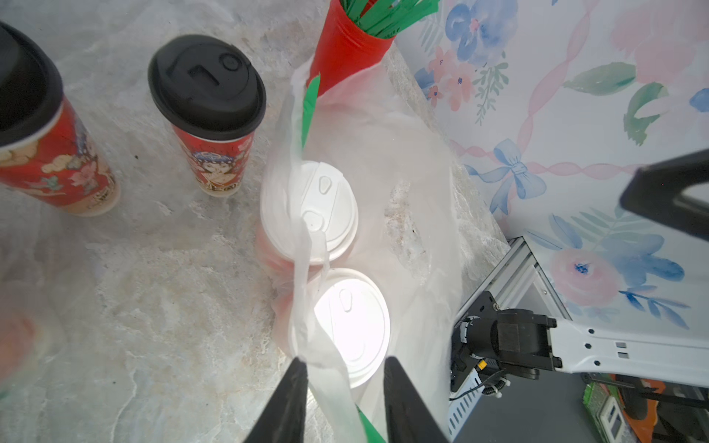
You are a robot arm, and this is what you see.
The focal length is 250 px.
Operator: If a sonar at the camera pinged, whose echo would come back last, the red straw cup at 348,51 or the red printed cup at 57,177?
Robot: The red straw cup.
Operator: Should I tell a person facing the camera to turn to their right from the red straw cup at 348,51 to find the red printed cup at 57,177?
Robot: Yes.
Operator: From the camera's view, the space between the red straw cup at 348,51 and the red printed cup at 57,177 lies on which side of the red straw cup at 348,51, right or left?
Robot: Left.
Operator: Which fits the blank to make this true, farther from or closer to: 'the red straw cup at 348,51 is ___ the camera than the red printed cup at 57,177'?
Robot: Farther from.
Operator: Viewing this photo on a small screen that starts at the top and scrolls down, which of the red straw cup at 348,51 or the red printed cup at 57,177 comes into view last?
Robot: The red printed cup.
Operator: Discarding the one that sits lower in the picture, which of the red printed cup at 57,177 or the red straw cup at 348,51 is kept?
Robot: The red straw cup.
